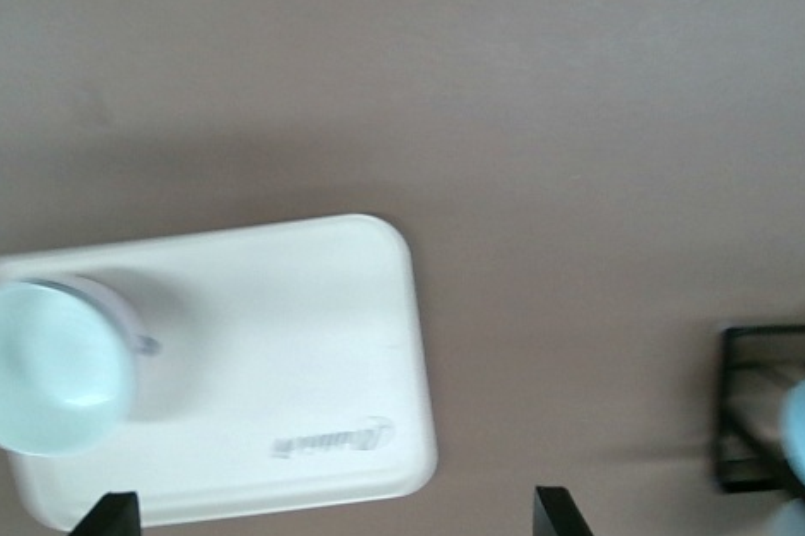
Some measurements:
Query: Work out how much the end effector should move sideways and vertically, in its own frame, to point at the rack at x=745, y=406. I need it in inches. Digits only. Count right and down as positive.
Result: 11.1, 3.3
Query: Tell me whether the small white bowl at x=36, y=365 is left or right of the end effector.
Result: left
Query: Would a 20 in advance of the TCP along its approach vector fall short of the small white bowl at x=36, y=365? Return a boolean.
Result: False
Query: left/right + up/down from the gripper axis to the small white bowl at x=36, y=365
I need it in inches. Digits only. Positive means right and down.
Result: -9.3, 1.8
